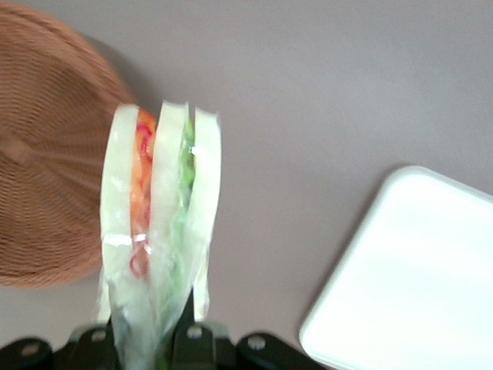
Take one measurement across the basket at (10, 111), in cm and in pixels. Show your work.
Physical span ≈ 29.2 cm
Endpoints: (10, 3), (10, 285)
Span in the image = 285 - 3 = 282 px
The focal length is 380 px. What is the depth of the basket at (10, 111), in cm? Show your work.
Distance from the camera = focal length * physical span / span in the image = 380 * 29.2 / 282 = 39.3 cm
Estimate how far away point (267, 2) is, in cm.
38.4
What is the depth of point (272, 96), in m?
0.409
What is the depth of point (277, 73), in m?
0.402
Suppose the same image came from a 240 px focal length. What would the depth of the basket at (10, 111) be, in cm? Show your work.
Distance from the camera = focal length * physical span / span in the image = 240 * 29.2 / 282 = 24.9 cm
